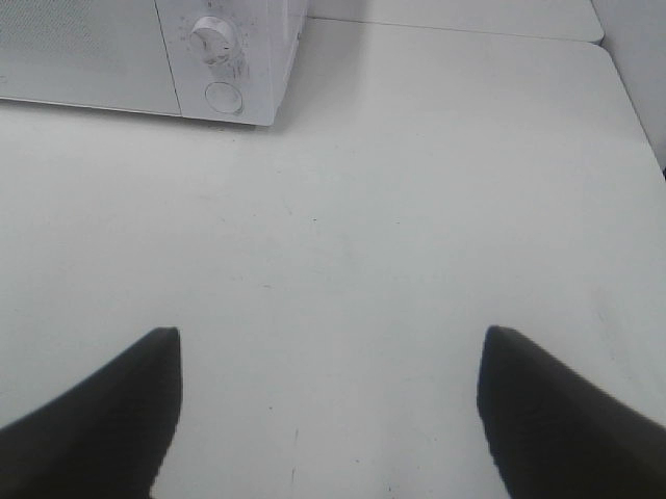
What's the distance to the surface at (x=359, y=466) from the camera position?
Approximately 338 millimetres.

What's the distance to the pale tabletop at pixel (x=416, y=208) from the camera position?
Approximately 483 millimetres.

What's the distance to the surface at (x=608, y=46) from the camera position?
Approximately 680 millimetres.

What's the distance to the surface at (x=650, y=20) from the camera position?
Approximately 583 millimetres.

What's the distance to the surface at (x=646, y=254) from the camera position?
Approximately 462 millimetres.

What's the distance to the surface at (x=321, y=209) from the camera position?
Approximately 476 millimetres.

